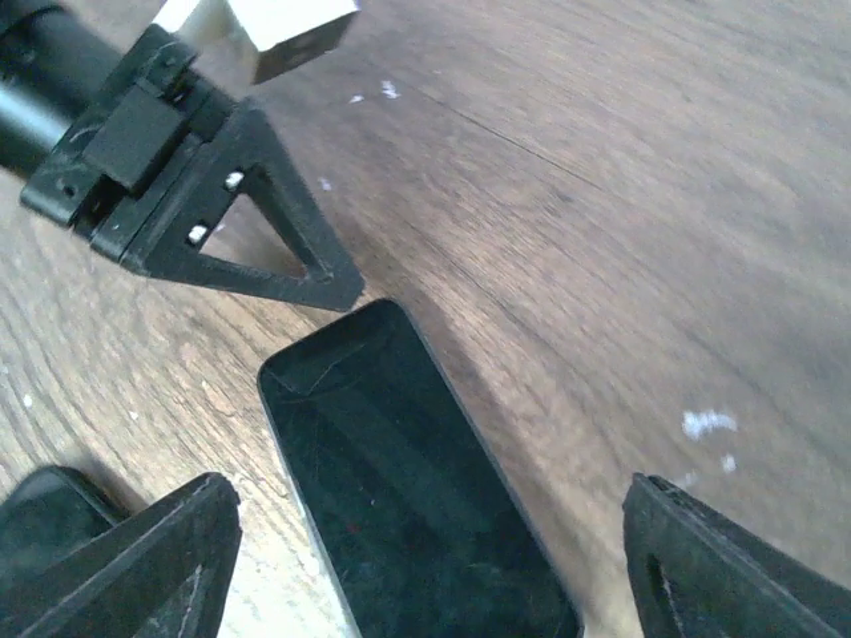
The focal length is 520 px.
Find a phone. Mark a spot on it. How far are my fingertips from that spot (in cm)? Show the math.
Where the fingertips would meet: at (431, 506), depth ≈ 9.5 cm
Phone: at (400, 493), depth ≈ 19.4 cm
Forward = object depth - fingertip depth = 19.4 - 9.5 = 9.9 cm
Right of the fingertips ≈ -1.0 cm
Down from the fingertips ≈ 3.1 cm
Straight-line distance = √(forward² + right² + down²) = √(9.9² + (-1.0)² + 3.1²) = 10.4 cm
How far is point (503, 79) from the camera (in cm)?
28.6
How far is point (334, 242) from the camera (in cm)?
19.6
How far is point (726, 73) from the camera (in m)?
0.264
